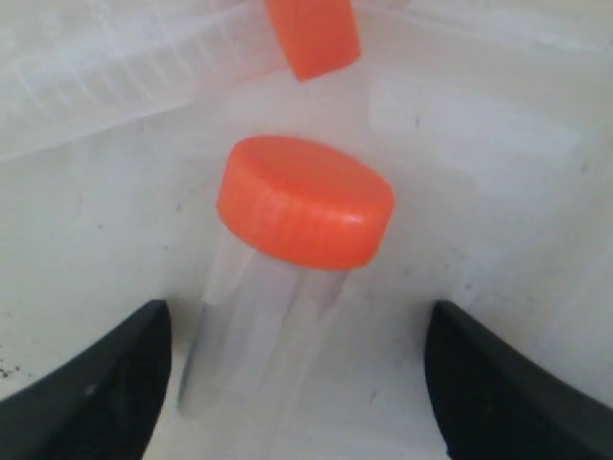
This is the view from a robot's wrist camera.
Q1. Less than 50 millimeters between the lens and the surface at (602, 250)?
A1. No

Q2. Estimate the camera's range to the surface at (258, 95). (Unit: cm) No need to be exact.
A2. 11 centimeters from the camera.

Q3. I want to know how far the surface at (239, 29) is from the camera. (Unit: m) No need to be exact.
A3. 0.10 meters or so.

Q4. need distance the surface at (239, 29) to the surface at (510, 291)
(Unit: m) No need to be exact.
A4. Close to 0.09 meters.

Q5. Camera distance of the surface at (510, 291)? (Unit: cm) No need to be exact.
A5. I'd estimate 12 centimeters.

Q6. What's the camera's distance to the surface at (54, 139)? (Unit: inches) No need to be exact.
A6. 4 inches from the camera.

